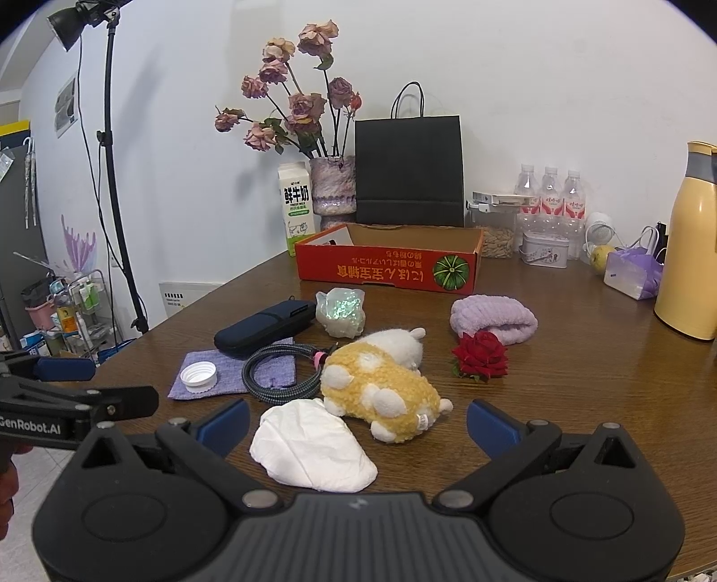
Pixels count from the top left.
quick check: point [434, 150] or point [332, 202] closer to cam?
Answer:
The nearer one is point [434, 150].
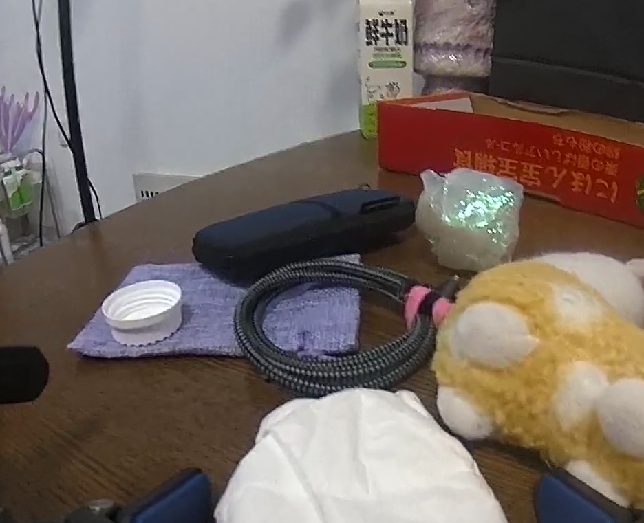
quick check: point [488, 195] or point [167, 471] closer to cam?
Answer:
The nearer one is point [167, 471].
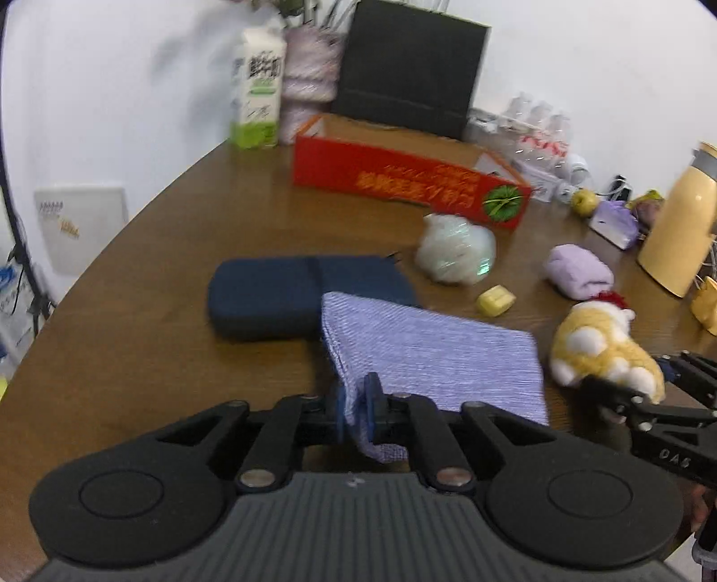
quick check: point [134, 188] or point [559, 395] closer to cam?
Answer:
The nearer one is point [559, 395].
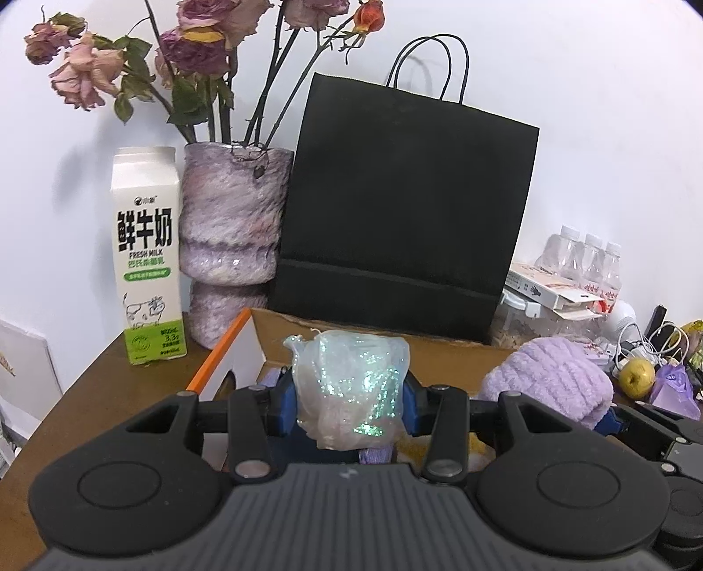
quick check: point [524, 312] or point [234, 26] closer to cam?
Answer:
The nearer one is point [234, 26].
